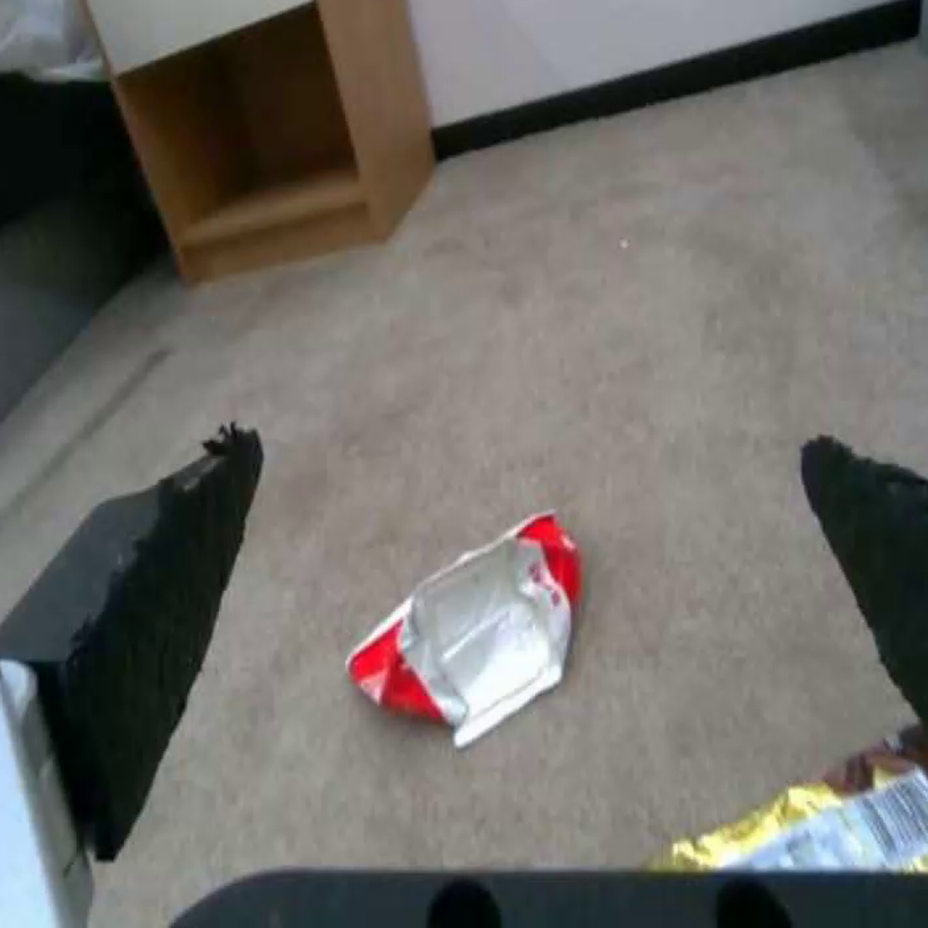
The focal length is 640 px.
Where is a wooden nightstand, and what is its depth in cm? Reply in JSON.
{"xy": [261, 139], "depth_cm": 131.3}
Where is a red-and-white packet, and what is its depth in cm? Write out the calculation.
Location: (472, 633)
Edges: (381, 706), (580, 572)
Apparent span = sqrt((580 - 381)**2 + (706 - 572)**2) = 240 px
True span ~ 13.7 cm
Depth = focal length * true span / apparent span = 640 * 13.7 / 240 = 36.5 cm
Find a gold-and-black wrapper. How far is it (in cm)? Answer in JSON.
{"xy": [842, 823], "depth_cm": 28.4}
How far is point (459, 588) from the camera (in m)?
0.37
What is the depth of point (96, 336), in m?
1.10
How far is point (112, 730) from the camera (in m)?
0.08
